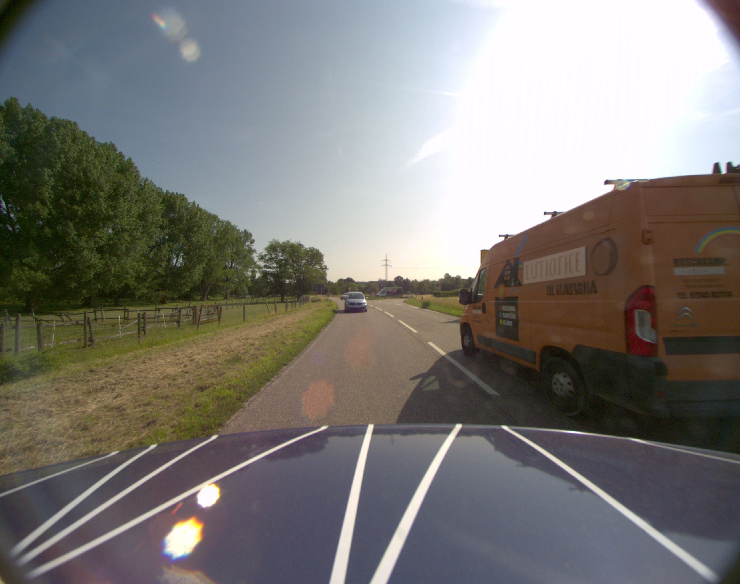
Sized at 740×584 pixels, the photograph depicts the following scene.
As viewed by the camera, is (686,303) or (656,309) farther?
(656,309)

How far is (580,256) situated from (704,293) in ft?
3.65

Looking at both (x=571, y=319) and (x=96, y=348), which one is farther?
(x=96, y=348)

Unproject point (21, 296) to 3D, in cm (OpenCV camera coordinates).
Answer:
(-6336, 30, 4707)

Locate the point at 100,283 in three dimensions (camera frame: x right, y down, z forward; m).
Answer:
(-45.72, -1.88, 43.81)

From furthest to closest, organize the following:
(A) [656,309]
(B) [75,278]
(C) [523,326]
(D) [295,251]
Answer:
(D) [295,251], (B) [75,278], (C) [523,326], (A) [656,309]

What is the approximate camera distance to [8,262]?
33.9 meters

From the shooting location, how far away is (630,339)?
220cm

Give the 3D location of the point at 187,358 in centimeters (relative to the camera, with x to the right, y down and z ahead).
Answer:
(-515, 178, 727)

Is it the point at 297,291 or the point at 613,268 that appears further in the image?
the point at 297,291

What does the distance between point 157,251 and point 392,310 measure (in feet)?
223

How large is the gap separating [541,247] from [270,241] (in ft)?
249

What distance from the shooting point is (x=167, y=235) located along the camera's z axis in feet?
231

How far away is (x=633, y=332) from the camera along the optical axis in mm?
2192

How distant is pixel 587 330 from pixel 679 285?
0.88 metres

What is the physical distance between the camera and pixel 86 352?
36.1ft

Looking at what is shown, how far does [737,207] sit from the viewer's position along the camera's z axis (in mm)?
1613

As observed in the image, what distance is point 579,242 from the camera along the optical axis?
2.83m

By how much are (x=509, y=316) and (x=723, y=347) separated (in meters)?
2.59

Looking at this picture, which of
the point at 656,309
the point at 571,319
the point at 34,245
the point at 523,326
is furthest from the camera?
the point at 34,245

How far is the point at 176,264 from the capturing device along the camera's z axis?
260 ft

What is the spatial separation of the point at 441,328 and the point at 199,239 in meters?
85.8

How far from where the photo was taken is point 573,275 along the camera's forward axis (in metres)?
2.90
